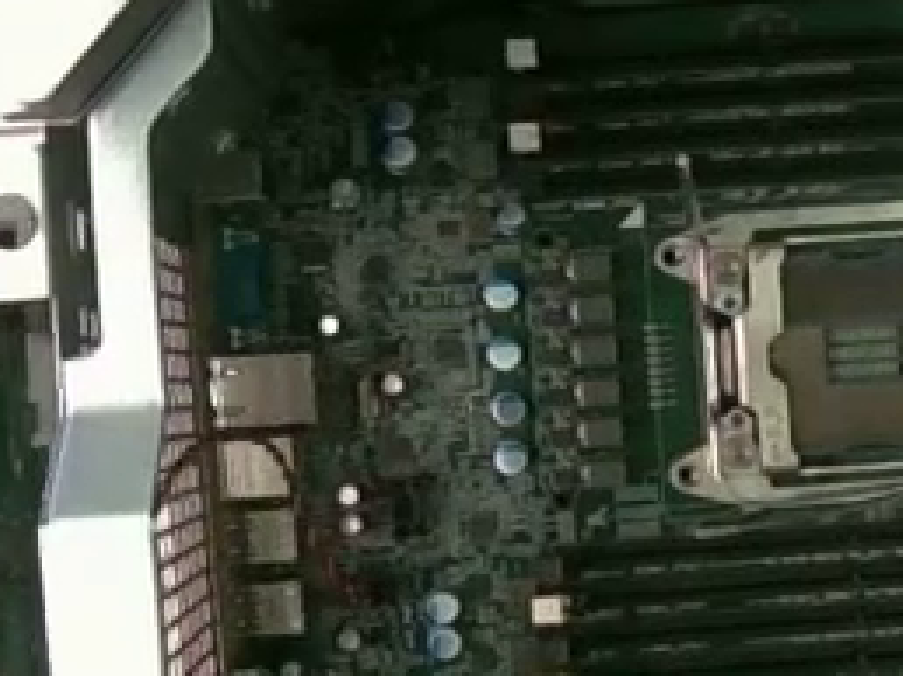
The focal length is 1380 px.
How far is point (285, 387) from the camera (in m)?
0.32
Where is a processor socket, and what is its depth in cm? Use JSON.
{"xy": [866, 355], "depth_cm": 35.2}
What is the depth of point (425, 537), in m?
0.35
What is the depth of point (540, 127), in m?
0.35
